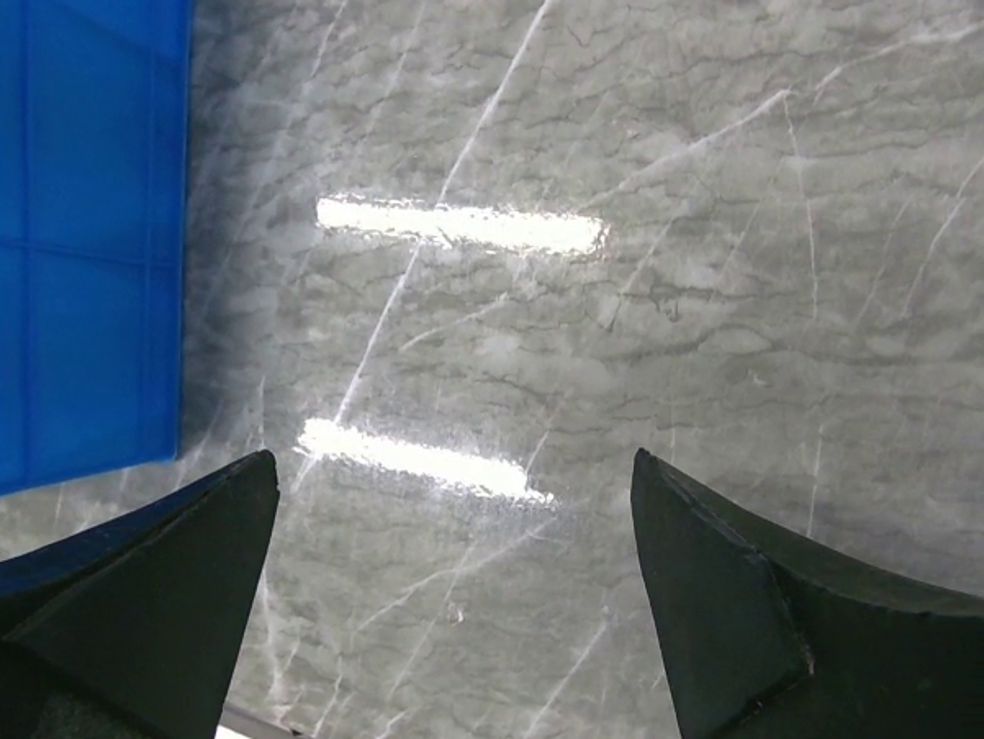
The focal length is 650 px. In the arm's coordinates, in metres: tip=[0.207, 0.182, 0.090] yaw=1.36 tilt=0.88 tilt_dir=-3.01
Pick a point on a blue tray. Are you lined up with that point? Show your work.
Blue tray: pixel (69, 269)
Spot straight below the gripper: (548, 429)
Error right in the image ≈ -0.154 m
Error up in the image ≈ 0.056 m
Image right, in the arm's axes = (cos(yaw), sin(yaw)) = (cos(1.36), sin(1.36)) = (0.209, 0.978)
Image up, in the arm's axes = (-sin(yaw), cos(yaw)) = (-0.978, 0.209)
Move = error right * image right + error up * image up = -0.154 * (0.209, 0.978) + 0.056 * (-0.978, 0.209) = (-0.087, -0.139) m
Goal = tip + move = (0.207, 0.182) + (-0.087, -0.139) = (0.120, 0.043) m
Length of the move = sqrt((-0.087)^2 + (-0.139)^2) = 0.164 m
Lined up (within 0.02 m)? 0.164 >= 0.02, so no
